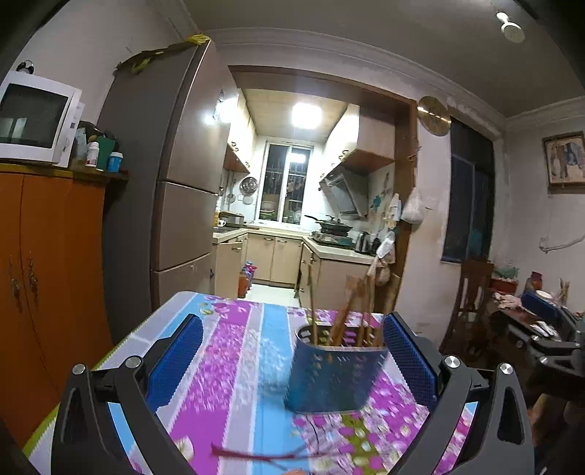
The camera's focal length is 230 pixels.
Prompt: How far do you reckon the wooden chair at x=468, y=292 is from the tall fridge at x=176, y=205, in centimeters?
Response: It's about 221 centimeters.

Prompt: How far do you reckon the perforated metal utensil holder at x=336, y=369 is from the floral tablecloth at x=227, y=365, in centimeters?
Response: It's about 23 centimeters.

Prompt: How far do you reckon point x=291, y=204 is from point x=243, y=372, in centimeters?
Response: It's about 346 centimeters.

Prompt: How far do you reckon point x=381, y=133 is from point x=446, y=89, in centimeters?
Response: It's about 85 centimeters.

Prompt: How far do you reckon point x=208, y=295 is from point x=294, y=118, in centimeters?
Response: It's about 269 centimeters.

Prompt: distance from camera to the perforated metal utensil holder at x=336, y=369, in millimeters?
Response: Approximately 270 millimeters.

